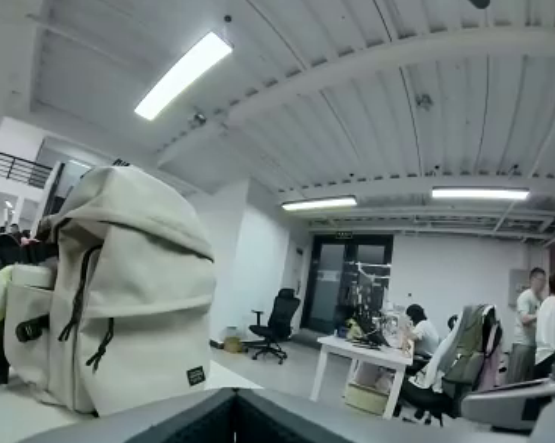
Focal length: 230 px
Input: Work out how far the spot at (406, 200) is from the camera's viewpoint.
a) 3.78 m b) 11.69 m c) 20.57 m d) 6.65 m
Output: a
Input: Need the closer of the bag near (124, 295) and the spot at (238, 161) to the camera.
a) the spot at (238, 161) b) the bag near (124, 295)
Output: b
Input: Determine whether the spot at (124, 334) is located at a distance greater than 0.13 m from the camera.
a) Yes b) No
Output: a
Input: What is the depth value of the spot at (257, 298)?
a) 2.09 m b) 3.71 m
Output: b
